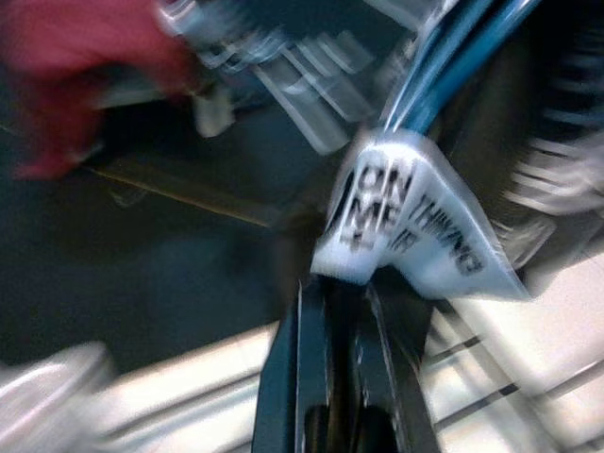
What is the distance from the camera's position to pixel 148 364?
787 mm

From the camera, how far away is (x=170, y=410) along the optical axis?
2.435ft

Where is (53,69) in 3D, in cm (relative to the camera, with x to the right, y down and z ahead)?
(-57.0, -35.2, 87.1)

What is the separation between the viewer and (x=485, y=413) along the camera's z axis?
79.9 cm

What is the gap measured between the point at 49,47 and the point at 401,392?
3.612 feet

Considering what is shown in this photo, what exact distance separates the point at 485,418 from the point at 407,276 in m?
0.88

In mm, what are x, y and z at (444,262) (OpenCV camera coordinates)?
(32, 9, 89)

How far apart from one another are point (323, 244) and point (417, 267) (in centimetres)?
2.3

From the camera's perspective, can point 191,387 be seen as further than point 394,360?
Yes

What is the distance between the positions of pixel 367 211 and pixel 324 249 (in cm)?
1.3

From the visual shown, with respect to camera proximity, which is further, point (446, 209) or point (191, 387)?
point (191, 387)

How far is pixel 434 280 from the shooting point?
9.2 centimetres

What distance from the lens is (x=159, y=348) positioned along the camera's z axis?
0.81 m

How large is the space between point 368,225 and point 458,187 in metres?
0.02

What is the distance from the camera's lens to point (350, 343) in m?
0.08

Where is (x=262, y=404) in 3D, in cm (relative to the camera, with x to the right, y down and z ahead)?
(-0.7, 3.2, 6.8)

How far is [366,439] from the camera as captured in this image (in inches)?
2.52

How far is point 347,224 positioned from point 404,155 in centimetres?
1.7

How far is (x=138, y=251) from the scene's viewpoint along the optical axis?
932 millimetres

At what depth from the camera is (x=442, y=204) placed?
0.249 ft

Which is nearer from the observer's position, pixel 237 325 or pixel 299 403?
pixel 299 403
